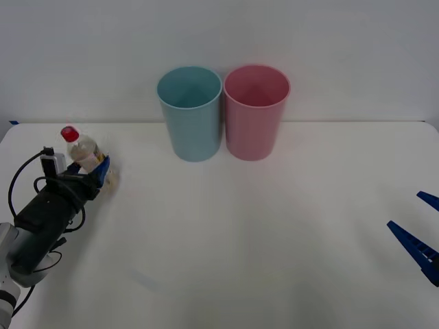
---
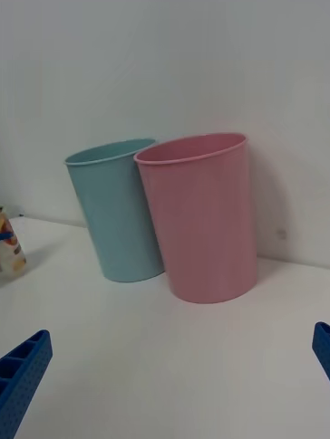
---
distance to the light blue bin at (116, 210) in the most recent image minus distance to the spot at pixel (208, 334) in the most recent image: 4 inches
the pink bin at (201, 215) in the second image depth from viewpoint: 18 inches
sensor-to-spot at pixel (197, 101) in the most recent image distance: 23 inches
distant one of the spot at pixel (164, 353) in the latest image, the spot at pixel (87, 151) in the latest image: the spot at pixel (87, 151) in the latest image
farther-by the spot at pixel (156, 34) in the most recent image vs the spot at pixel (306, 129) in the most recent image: 3 inches
